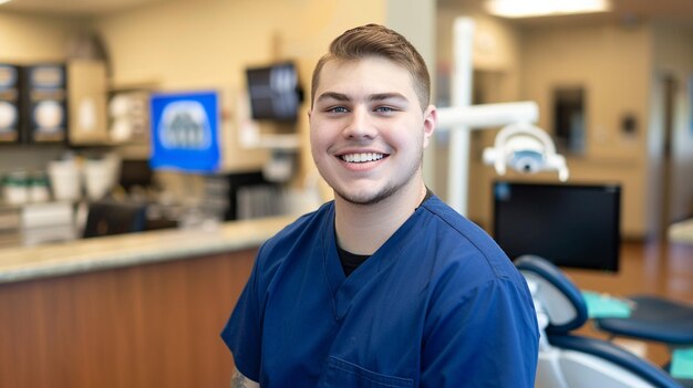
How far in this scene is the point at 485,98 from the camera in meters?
7.72

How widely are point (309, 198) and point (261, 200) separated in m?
0.75

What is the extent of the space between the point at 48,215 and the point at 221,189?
1369 mm

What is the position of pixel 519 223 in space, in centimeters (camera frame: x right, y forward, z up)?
(58, 234, -10)

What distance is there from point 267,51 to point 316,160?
3.68 metres

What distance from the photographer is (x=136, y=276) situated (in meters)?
2.54

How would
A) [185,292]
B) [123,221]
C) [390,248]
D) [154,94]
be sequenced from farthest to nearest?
1. [154,94]
2. [123,221]
3. [185,292]
4. [390,248]

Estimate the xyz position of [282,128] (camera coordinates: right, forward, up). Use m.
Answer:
(-0.39, 4.34, 0.40)

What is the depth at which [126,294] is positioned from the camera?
8.24 ft

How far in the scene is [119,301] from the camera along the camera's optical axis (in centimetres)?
249

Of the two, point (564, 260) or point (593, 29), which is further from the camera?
point (593, 29)

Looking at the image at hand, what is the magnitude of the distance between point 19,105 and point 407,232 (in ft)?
15.1

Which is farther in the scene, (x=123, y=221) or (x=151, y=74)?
(x=151, y=74)

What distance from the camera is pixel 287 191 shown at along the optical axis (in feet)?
14.6

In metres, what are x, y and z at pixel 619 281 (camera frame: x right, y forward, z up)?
(2.20, 5.68, -0.71)

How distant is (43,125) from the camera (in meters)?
5.30

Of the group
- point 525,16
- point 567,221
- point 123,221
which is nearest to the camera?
point 567,221

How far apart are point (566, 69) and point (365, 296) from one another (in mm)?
7311

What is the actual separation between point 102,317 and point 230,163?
84.6 inches

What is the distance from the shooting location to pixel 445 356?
1037mm

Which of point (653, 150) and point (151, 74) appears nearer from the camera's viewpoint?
point (151, 74)

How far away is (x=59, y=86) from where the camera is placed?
17.9ft

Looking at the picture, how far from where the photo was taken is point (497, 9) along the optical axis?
684 centimetres
